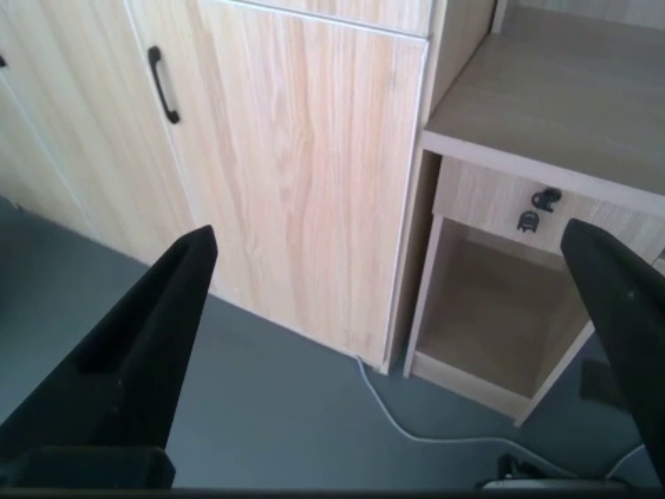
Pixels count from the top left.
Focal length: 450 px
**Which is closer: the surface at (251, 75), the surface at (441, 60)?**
the surface at (441, 60)

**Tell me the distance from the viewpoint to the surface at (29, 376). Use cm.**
roughly 103.6 centimetres

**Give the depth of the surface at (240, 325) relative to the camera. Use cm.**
roughly 111.6 centimetres

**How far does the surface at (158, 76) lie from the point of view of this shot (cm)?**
roughly 65.2 centimetres

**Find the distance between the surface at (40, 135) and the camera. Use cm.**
roughly 93.9 centimetres

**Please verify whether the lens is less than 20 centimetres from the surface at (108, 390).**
yep

